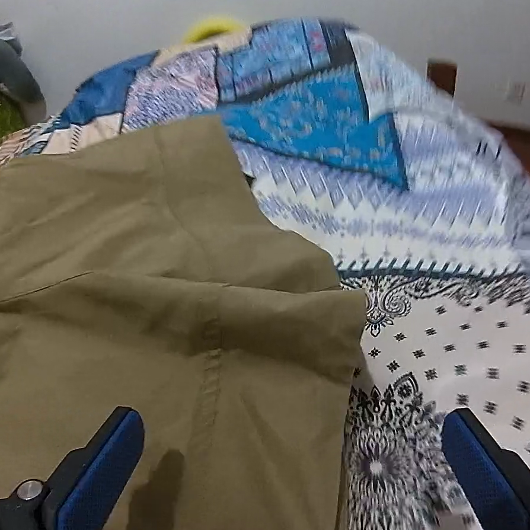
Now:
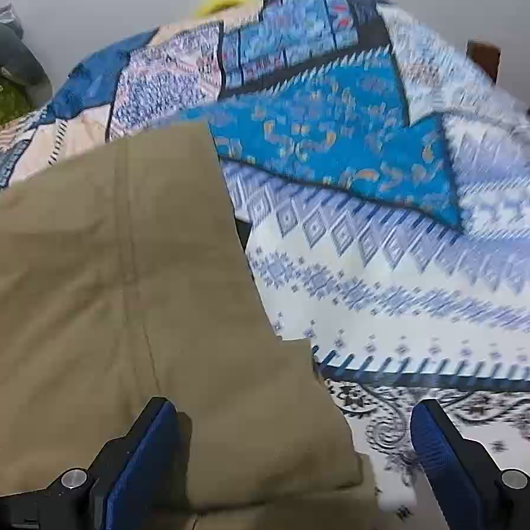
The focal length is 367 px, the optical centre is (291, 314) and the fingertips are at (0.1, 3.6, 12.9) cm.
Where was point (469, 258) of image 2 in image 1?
[413, 203]
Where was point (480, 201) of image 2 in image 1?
[421, 168]
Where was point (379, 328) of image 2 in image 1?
[346, 243]
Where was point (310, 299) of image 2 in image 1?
[297, 223]
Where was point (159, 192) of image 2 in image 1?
[191, 154]
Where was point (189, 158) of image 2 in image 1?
[209, 135]
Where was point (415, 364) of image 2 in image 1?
[373, 263]
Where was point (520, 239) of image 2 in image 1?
[452, 190]
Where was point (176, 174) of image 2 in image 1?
[202, 144]
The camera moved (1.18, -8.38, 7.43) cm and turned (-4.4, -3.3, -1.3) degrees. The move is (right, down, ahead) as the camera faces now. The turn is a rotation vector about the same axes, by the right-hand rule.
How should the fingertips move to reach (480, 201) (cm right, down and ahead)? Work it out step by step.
Same point in image 1: (421, 168)
Lens distortion: too large to triangulate
Depth ~ 23.9 cm
Right of the camera ~ 14.2 cm
Down from the camera ~ -8.5 cm
From the fingertips = (right, down, depth) - fingertips = (14.2, -8.5, 23.9) - (0.1, 3.6, 12.9) = (14.1, -12.1, 11.0) cm
Between the fingers? no
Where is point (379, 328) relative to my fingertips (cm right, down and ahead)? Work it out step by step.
Same point in image 1: (346, 243)
Lens distortion: small
With the camera's turn undone = (346, 243) rotated by (4.4, 3.3, 1.3) degrees = (371, 214)
Shift in y = 214 - 328 = -114 px
Pixels from centre = 214 - 314 = -100 px
Depth = (focal length * move down - pixels from centre * move ahead) / shift = (367 * (-8.38) - (-100) * 7.43) / (-114) = (-3075.46 - (-743)) / (-114) = -2332.46 / (-114) = 20.5 cm
Right of the camera = (x - centre x) * depth / focal length = (379 - 291) * 20.5 / 367 = 4.9 cm
Down from the camera = (y - centre y) * depth / focal length = (328 - 314) * 20.5 / 367 = 0.8 cm
From the fingertips = (right, down, depth) - fingertips = (4.9, 0.8, 20.5) - (0.1, 3.6, 12.9) = (4.8, -2.8, 7.6) cm
Between the fingers? no
